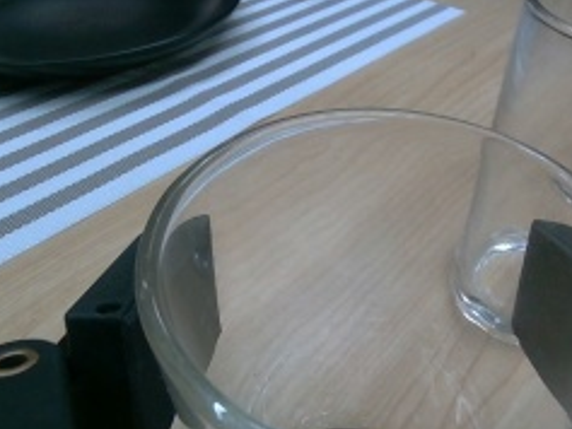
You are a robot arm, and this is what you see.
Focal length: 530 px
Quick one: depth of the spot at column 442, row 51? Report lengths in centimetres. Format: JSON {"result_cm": 36.3}
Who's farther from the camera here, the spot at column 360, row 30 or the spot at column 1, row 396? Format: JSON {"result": "spot at column 360, row 30"}
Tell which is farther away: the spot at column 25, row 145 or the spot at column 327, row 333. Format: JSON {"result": "spot at column 25, row 145"}
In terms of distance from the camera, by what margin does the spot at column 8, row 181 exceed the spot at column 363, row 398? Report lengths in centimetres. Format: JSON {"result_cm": 11.2}
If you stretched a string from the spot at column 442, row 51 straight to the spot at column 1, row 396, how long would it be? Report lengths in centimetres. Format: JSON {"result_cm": 35.9}
